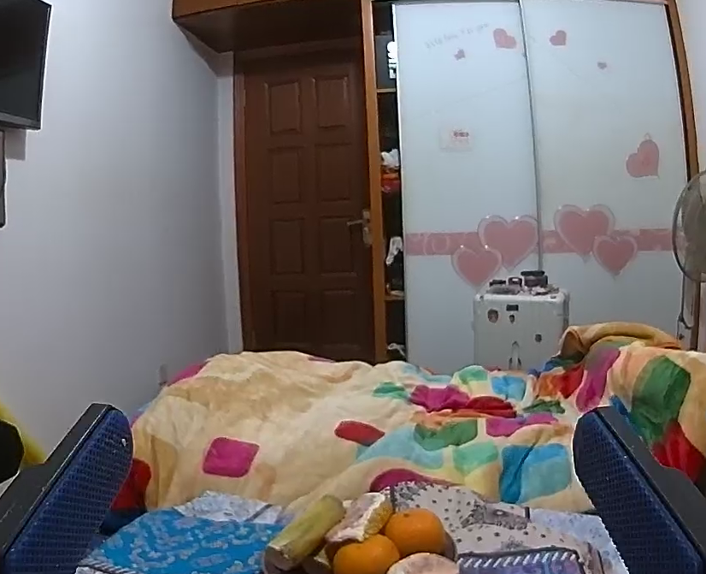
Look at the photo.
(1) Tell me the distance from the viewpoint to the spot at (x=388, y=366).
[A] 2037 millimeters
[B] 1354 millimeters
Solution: [B] 1354 millimeters
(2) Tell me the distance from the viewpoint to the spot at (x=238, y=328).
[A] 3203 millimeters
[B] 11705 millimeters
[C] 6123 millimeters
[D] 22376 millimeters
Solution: [A] 3203 millimeters
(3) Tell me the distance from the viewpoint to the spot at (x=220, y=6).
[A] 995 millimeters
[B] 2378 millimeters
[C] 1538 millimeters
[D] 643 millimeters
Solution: [B] 2378 millimeters
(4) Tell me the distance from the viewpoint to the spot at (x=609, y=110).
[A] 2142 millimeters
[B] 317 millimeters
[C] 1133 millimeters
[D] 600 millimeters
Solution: [A] 2142 millimeters
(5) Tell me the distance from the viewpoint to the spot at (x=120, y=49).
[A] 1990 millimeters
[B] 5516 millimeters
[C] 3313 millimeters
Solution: [A] 1990 millimeters
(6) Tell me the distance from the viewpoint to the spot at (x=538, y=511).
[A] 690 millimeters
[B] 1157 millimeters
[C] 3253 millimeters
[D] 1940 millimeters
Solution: [A] 690 millimeters
